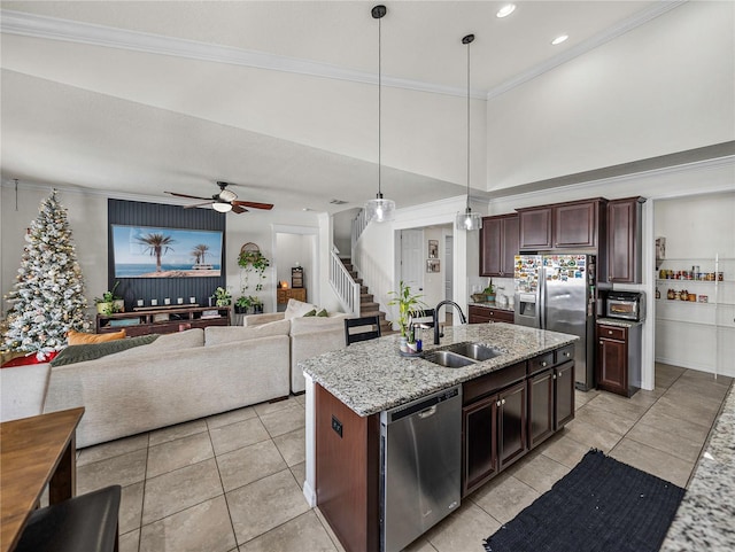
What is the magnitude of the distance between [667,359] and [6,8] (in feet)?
27.2

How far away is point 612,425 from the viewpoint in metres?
3.08

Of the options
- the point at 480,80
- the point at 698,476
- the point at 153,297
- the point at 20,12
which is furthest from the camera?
the point at 153,297

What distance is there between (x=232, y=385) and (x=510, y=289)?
475 centimetres

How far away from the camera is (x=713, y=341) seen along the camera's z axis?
4.36m

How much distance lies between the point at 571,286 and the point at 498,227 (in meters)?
1.71

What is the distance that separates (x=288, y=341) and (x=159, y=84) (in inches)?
107

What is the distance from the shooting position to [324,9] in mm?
2668

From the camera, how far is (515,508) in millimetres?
2051

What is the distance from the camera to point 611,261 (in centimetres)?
404

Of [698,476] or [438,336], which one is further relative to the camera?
[438,336]

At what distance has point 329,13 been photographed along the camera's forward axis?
2.71m

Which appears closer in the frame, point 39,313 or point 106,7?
point 106,7

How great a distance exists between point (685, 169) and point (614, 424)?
3221 mm

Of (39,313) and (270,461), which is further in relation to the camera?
(39,313)

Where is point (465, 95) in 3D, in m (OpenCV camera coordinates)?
(1.48, -2.71, 4.61)

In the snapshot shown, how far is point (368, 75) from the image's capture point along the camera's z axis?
3.58 metres

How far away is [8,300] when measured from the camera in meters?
4.59

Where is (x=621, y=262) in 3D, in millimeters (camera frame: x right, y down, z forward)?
(3281, -178, 3947)

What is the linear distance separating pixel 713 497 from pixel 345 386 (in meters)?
1.40

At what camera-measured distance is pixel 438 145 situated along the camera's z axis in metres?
4.41

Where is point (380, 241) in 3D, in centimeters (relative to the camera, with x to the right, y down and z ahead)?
(32, -84, 745)

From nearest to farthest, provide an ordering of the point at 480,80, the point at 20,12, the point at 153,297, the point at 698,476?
the point at 698,476 → the point at 20,12 → the point at 480,80 → the point at 153,297
